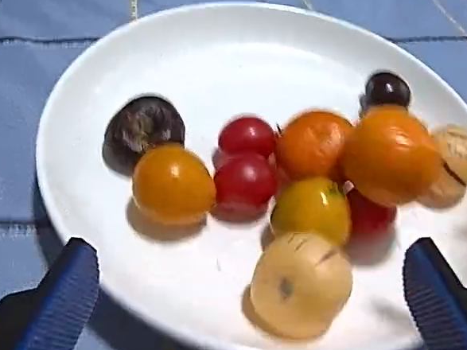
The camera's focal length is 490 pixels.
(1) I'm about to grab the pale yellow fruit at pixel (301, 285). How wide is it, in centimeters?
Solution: 4.0 cm
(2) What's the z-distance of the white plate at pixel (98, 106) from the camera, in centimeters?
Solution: 26.9 cm
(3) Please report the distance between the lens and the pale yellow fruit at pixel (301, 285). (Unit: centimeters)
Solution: 18.4 cm
